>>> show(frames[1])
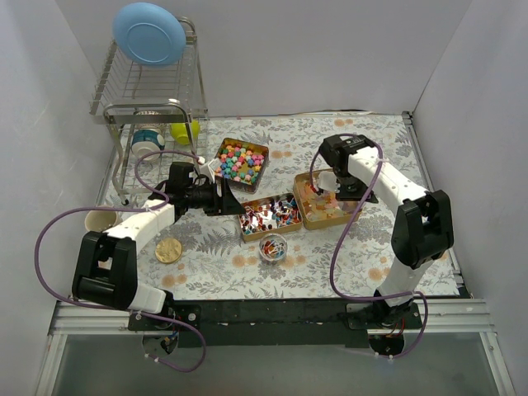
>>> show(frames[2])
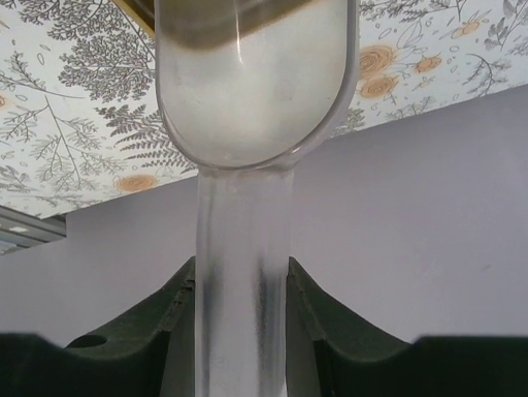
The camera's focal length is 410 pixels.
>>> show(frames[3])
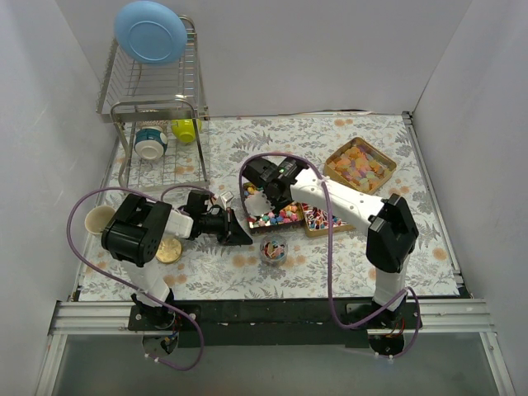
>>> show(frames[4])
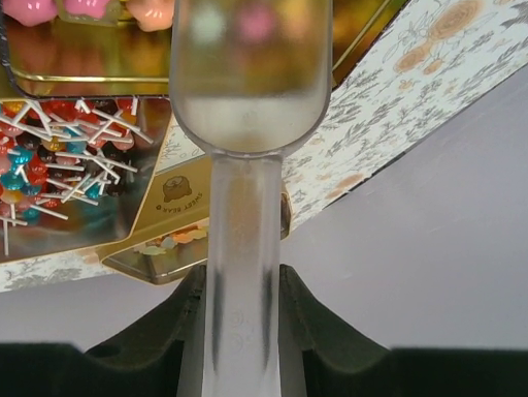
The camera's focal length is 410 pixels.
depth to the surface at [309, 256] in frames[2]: 16.7 in
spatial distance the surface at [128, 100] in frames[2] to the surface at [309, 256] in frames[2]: 9.5 in
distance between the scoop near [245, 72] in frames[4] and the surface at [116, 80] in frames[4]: 4.1 in
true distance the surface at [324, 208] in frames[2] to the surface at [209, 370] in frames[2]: 13.0 in
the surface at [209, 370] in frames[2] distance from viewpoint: 4.5 in
